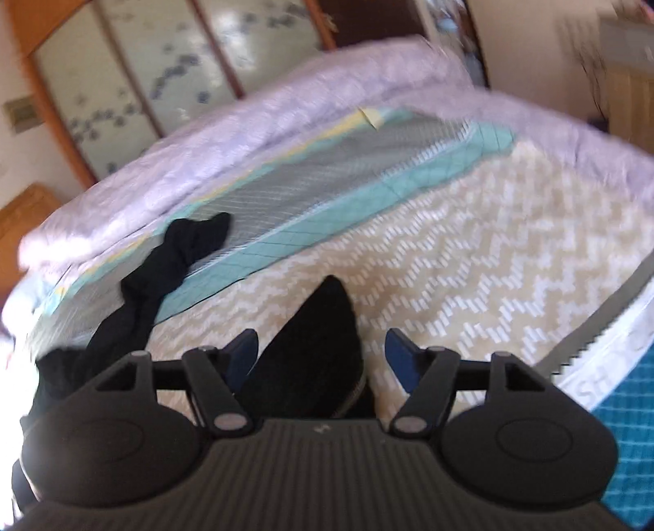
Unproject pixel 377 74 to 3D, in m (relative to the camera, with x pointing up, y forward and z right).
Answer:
(0.528, 0.687, 0.131)

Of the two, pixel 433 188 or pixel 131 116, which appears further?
pixel 131 116

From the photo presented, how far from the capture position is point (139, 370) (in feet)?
0.237

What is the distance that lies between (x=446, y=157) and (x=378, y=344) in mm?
270

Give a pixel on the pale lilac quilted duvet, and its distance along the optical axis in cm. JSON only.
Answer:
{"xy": [245, 122], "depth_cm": 74.3}

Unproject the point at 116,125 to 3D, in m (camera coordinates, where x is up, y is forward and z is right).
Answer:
(1.035, 1.579, -1.508)

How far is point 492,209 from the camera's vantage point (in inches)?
10.62

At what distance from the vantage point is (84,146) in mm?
1555

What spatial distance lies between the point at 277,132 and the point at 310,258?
1.802 ft

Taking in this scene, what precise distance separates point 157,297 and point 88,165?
2.150 metres

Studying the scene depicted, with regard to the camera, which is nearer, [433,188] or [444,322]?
[444,322]

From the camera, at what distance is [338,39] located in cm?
160.5

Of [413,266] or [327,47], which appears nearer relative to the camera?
[413,266]

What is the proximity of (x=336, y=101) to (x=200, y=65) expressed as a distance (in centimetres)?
151.1

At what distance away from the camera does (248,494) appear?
38 mm

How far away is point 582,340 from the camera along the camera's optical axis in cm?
14.9

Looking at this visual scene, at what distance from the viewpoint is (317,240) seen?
1.168 ft

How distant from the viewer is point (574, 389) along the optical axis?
0.133 m
